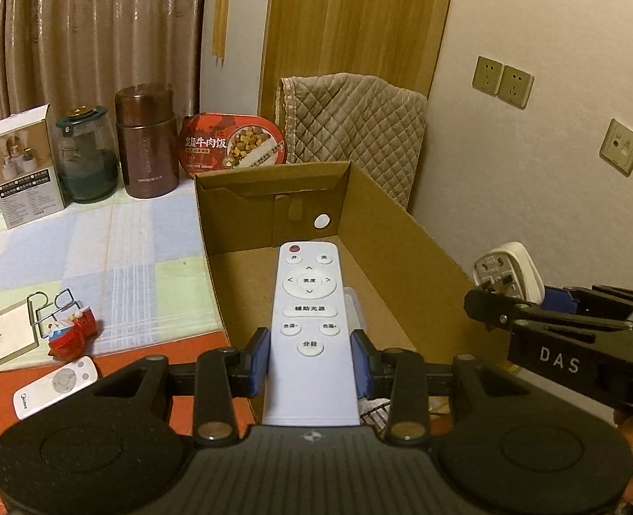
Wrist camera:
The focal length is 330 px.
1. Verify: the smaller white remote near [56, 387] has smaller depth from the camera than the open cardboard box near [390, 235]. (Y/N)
Y
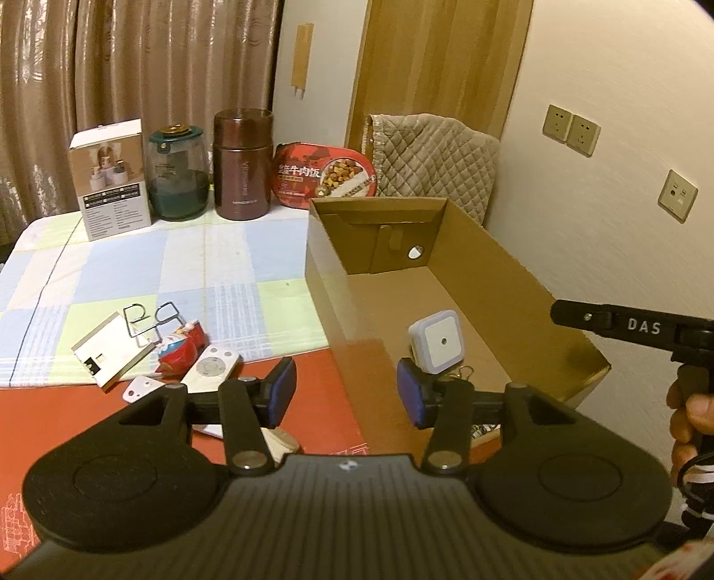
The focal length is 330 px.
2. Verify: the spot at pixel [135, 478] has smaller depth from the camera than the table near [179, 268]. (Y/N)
Y
